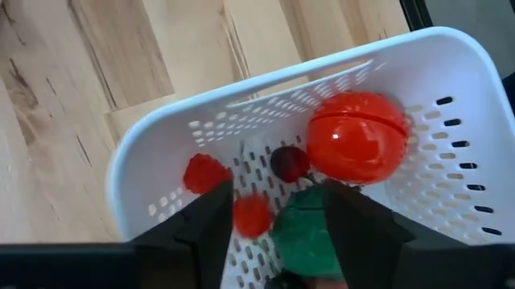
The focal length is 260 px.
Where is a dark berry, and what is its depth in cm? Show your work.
Pixel: (287, 163)
Edge pixels: (284, 146), (295, 181)
Span in pixels = √((295 − 284)² + (181 − 146)²) = 37 px
Physical span ≈ 2.3 cm
Distance = focal length × physical span ÷ span in pixels = 260 × 2.3 ÷ 37 = 16.2 cm
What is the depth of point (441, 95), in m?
0.122
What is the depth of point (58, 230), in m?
0.149
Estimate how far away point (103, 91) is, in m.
0.158
